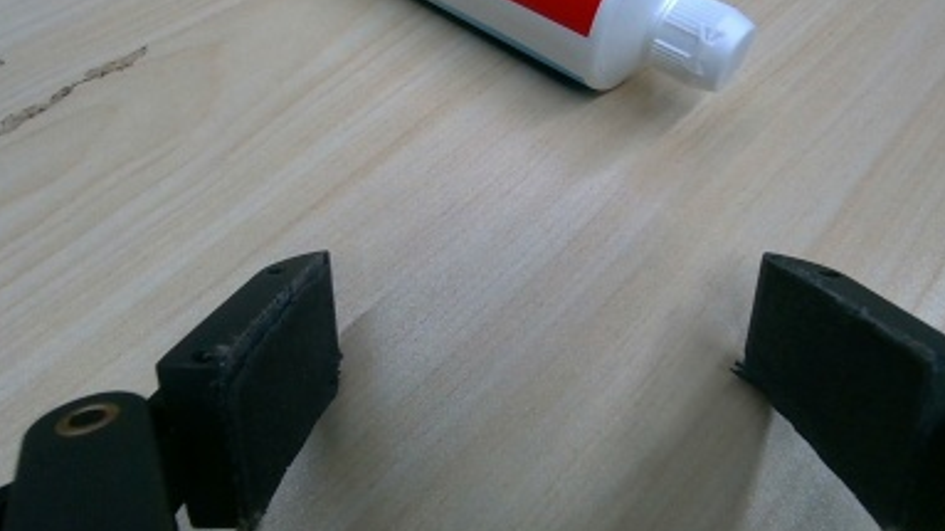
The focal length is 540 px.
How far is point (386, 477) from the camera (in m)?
0.096
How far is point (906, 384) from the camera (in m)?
0.063
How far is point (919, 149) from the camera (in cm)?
13.1
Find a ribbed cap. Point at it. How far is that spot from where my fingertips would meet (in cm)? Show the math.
Where the fingertips would meet: at (541, 282), depth: about 11.4 cm
Ribbed cap: at (701, 33), depth: about 11.6 cm
Forward = object depth - fingertip depth = 11.6 - 11.4 = 0.2 cm
Right of the fingertips: about 3.5 cm
Down from the fingertips: about -5.4 cm
Distance = sqrt(forward^2 + right^2 + down^2) = sqrt(0.2^2 + 3.5^2 + (-5.4)^2) = 6.4 cm
